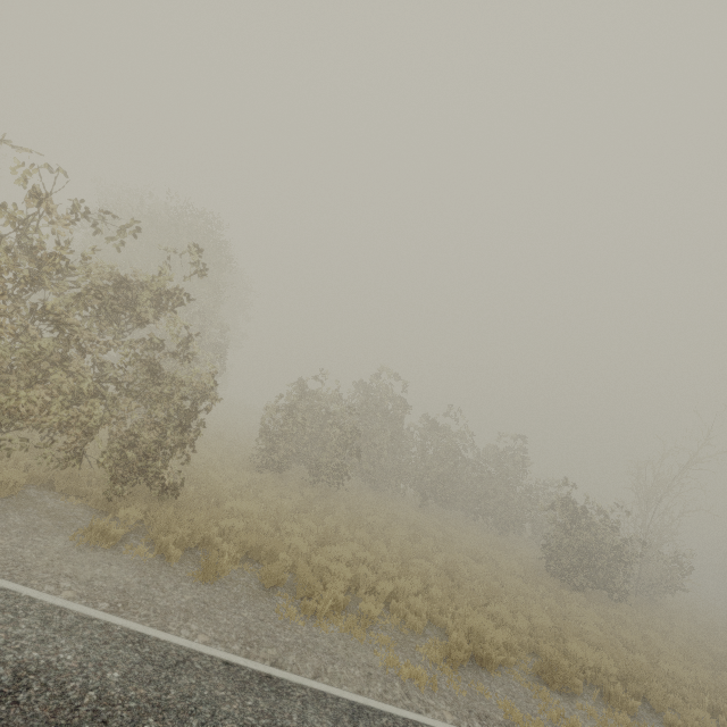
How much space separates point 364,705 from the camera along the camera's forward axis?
4.98 metres

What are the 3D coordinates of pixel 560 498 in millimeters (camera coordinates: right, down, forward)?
(10073, 6880, 18578)

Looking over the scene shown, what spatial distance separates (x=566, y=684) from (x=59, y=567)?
387 inches

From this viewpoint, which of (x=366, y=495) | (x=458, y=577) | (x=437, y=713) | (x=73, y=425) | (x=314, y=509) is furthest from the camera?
(x=366, y=495)

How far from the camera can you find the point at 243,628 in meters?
5.88

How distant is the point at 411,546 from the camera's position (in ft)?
46.2

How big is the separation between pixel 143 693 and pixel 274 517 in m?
7.81

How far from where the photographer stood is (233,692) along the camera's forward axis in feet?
14.3

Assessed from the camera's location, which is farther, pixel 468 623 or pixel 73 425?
pixel 468 623

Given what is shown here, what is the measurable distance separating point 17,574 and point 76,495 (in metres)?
3.75

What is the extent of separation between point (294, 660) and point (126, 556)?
3.57 m

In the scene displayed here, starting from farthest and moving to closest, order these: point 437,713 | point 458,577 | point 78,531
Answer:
1. point 458,577
2. point 78,531
3. point 437,713

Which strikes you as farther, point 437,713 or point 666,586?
point 666,586

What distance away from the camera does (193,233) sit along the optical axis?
69.3ft

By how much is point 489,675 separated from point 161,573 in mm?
6685

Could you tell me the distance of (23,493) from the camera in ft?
24.2

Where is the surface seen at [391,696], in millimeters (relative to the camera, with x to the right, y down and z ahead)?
(426, 5109, 5570)

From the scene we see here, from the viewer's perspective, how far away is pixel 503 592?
12.3 m

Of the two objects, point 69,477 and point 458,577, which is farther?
point 458,577

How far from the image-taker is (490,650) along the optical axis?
7641 mm

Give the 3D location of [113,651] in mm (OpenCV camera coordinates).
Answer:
(-2950, 3392, 4281)

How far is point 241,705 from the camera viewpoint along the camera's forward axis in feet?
13.8

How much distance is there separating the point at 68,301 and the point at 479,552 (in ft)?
56.0
